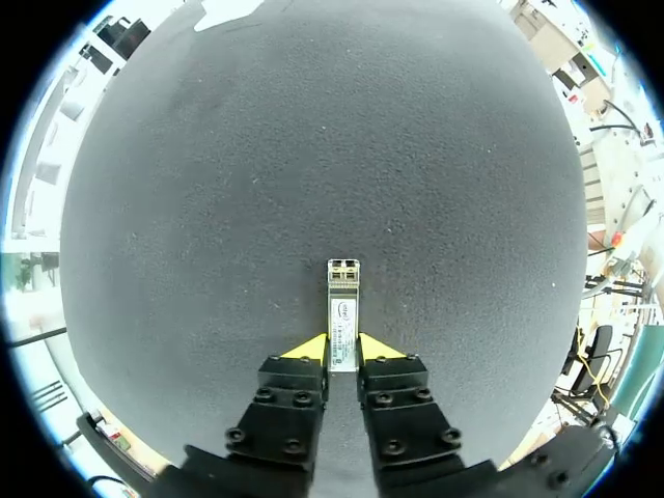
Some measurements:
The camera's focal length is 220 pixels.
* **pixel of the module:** column 343, row 310
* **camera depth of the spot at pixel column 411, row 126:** 10.4 cm
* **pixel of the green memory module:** Green memory module not found
